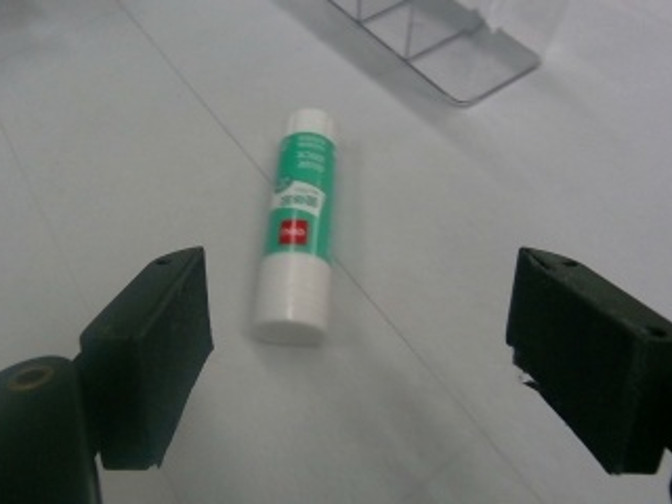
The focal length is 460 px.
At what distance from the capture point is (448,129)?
216 millimetres

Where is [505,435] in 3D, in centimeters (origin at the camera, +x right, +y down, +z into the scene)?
(5.5, 6.0, 15.1)

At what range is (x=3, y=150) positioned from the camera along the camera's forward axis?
21.8 centimetres

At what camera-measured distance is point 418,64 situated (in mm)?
236

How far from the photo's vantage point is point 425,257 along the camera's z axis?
18.4 centimetres

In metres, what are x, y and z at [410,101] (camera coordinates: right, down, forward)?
(0.036, -0.074, 0.226)

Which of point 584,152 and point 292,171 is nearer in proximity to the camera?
point 292,171

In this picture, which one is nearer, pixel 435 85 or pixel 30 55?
pixel 435 85

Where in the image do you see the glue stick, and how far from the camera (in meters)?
[301, 223], 0.162 meters

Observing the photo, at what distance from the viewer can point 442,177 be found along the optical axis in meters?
0.203

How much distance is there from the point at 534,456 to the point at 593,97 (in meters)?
0.170

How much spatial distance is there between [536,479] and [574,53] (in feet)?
0.682

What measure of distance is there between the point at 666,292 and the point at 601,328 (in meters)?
0.127

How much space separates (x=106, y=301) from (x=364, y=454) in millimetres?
114

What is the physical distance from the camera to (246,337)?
16.9 cm

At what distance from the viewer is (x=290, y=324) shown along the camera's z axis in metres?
0.148

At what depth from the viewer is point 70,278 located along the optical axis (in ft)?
0.600

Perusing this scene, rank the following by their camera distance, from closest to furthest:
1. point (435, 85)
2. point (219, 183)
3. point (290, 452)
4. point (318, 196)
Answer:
point (290, 452), point (318, 196), point (219, 183), point (435, 85)
